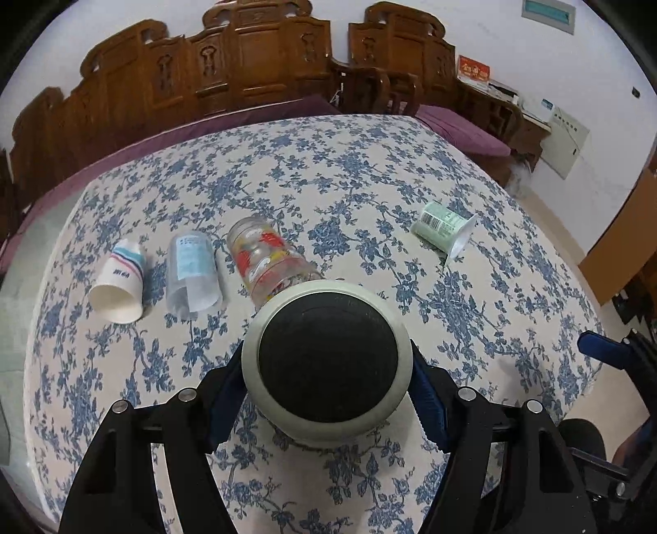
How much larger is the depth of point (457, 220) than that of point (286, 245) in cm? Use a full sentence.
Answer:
Taking point (286, 245) as the reference, point (457, 220) is farther away by 3.6cm.
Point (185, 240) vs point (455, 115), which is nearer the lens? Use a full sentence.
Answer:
Comparing how far point (185, 240) and point (455, 115) are from the camera, the nearer is point (185, 240).
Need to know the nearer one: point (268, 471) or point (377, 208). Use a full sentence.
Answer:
Between point (268, 471) and point (377, 208), the one closer to the camera is point (268, 471).
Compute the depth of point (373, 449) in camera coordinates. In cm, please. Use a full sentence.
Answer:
Point (373, 449) appears at a camera distance of 17.7cm.
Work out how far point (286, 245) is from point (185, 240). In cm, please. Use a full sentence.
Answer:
A string stretched from point (286, 245) to point (185, 240) would measure 11.0cm.
